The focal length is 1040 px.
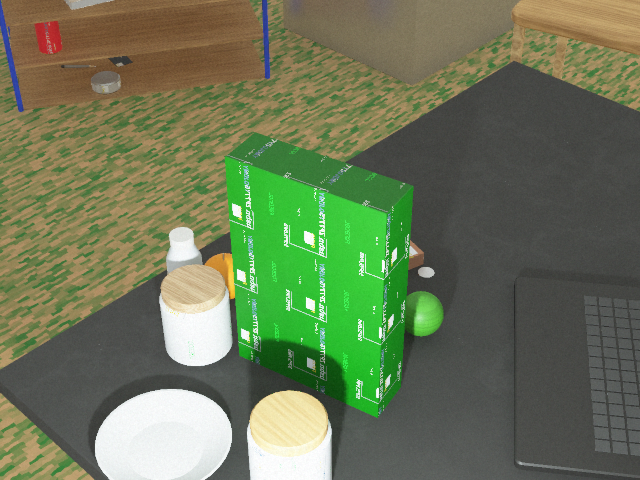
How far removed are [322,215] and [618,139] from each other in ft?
2.564

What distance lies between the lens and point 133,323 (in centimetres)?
134.0

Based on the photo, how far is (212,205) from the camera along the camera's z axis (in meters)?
2.627

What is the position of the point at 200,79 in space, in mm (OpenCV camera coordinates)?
(-360, -483, 3117)

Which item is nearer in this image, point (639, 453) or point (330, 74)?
point (639, 453)

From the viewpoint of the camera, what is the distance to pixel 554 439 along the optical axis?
1.170 meters

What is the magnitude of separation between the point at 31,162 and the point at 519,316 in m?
1.809

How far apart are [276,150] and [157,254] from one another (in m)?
1.407

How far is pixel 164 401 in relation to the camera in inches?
47.72

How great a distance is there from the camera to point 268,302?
1203 mm

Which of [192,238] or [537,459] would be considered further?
[192,238]

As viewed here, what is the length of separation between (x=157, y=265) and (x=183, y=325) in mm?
1232

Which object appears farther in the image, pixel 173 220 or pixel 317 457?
pixel 173 220

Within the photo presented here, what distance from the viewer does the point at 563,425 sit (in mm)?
1186

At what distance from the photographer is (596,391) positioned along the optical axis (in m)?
1.226

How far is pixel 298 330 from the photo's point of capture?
1.201 m

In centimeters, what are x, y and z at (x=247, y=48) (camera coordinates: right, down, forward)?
(-22.9, -60.5, 326.9)

